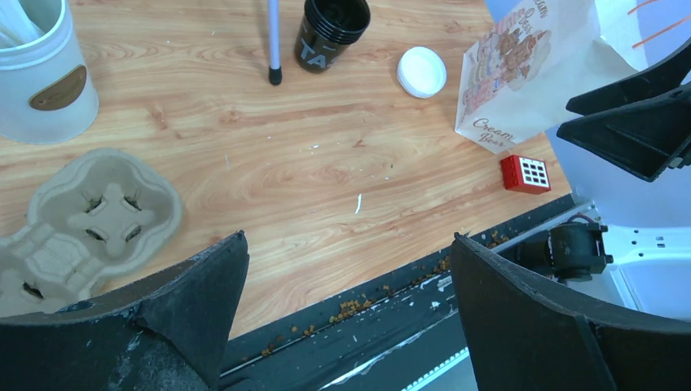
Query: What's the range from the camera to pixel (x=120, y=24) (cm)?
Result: 45.0 centimeters
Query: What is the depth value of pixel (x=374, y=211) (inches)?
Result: 21.3 inches
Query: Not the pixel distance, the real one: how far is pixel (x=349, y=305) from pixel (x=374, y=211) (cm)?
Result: 14.4 centimeters
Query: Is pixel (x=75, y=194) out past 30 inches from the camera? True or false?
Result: False
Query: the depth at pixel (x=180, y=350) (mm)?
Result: 89 millimeters
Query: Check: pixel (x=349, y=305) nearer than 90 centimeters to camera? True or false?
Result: True
